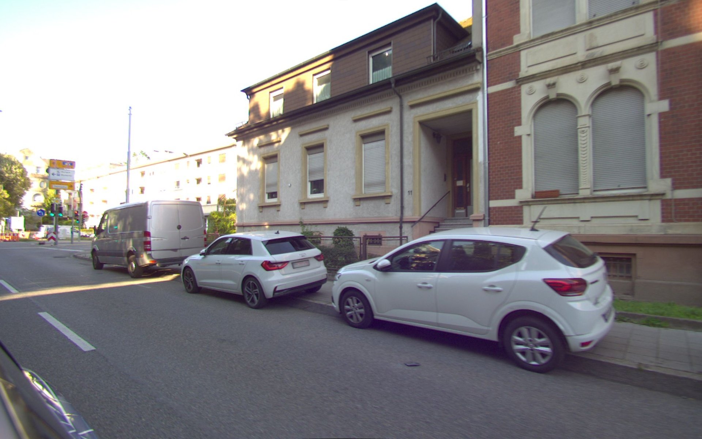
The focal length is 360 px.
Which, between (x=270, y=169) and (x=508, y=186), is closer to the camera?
(x=508, y=186)

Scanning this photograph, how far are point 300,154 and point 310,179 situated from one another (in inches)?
41.5

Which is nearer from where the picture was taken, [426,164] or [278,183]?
[426,164]

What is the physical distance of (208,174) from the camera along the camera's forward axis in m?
52.2

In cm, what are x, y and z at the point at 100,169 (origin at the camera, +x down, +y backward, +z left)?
(-964, -7429, 4985)

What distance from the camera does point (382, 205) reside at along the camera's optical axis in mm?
11687

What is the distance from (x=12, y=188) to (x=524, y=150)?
8929 centimetres

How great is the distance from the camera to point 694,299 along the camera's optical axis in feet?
22.3

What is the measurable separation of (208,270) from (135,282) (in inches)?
140

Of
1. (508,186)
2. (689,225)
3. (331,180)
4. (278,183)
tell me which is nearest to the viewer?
(689,225)

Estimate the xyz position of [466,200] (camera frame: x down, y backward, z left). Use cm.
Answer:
(-56, -1198, -397)

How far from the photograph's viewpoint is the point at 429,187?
37.0 ft

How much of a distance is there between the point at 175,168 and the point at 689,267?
6122 cm

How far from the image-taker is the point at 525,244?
165 inches

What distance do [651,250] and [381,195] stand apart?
679 cm

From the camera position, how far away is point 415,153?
1094 centimetres

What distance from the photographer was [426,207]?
1116 cm

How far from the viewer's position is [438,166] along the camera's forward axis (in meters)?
11.8

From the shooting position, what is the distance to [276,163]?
1569cm

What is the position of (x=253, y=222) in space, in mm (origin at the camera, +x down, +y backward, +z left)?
(202, -16256, 4084)

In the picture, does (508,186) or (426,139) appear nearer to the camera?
(508,186)

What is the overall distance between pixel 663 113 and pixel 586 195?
1997mm

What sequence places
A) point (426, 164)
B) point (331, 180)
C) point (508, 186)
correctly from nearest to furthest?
point (508, 186) → point (426, 164) → point (331, 180)
